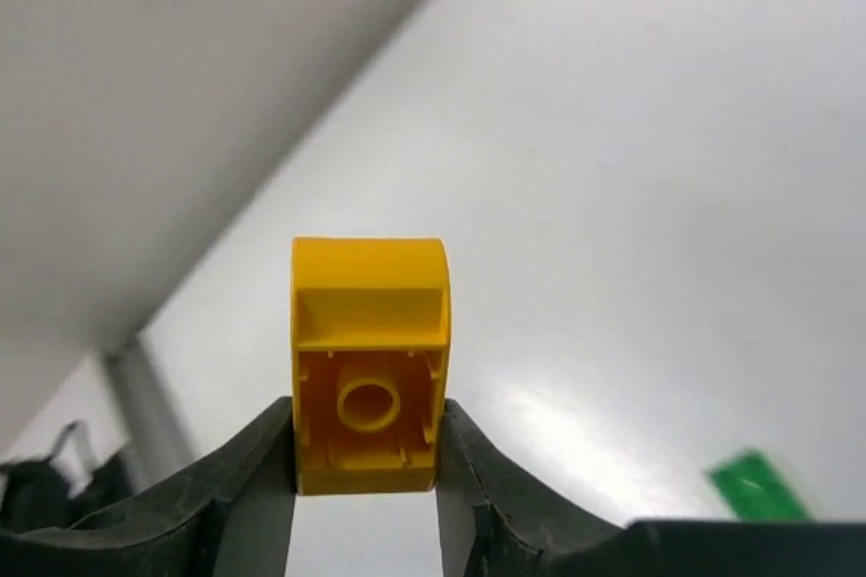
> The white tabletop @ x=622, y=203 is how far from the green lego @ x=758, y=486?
I get 23.4 cm.
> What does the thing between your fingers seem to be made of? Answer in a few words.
Hard, smooth plastic
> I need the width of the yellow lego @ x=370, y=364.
Close to 3.2 cm.
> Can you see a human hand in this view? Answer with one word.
No
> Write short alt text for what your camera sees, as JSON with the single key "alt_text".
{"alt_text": "Dark gripper fingers holding a hollow yellow toy brick above a white surface, with a blurry green piece at the lower right."}
